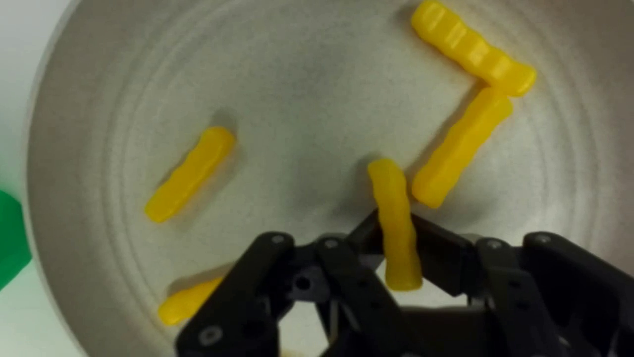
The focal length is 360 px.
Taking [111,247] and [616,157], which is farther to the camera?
[111,247]

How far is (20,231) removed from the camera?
0.596 ft

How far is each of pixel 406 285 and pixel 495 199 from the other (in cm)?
8.8

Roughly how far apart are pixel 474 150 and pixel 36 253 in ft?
0.613

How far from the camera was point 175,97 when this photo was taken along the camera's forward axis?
0.161 m

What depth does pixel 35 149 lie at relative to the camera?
0.144m

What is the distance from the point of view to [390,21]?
0.482 ft

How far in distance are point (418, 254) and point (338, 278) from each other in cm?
3.7

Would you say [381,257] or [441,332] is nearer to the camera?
[441,332]

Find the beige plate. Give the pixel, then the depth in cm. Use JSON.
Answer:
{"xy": [297, 99], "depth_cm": 15.8}

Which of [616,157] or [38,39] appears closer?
[616,157]

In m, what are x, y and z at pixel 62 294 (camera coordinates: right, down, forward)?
(-0.112, 0.050, 0.159)

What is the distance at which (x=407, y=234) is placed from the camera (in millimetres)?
141

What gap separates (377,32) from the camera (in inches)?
5.85

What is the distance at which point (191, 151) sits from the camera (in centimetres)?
15.9

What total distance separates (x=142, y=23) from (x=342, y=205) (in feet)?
0.366

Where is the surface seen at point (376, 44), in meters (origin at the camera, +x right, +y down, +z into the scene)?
(0.024, -0.056, 0.150)

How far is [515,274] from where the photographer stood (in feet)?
0.324
